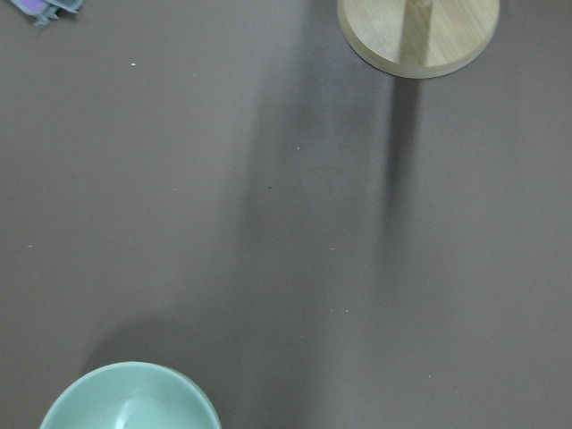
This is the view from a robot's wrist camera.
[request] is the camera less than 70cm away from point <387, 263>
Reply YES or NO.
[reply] YES
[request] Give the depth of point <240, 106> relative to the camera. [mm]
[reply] 384mm
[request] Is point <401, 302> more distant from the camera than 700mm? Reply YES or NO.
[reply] NO
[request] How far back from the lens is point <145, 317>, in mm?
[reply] 352mm
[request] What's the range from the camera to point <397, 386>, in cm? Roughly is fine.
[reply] 33cm
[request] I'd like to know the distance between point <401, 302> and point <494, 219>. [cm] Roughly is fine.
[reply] 11cm
